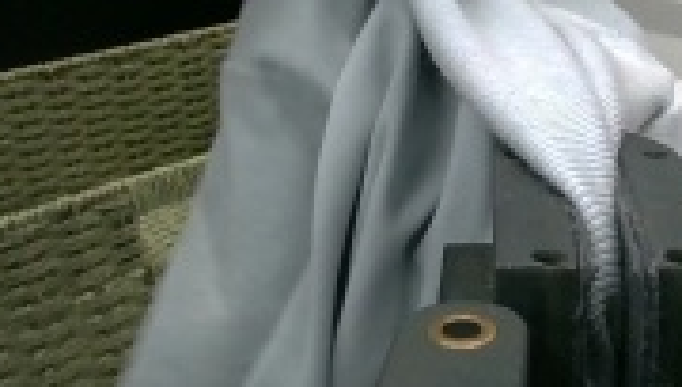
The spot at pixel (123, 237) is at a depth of 440 mm.
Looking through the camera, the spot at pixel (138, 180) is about 434 mm away.
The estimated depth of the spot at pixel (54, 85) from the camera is 647 mm.
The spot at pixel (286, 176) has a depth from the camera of 176 mm.
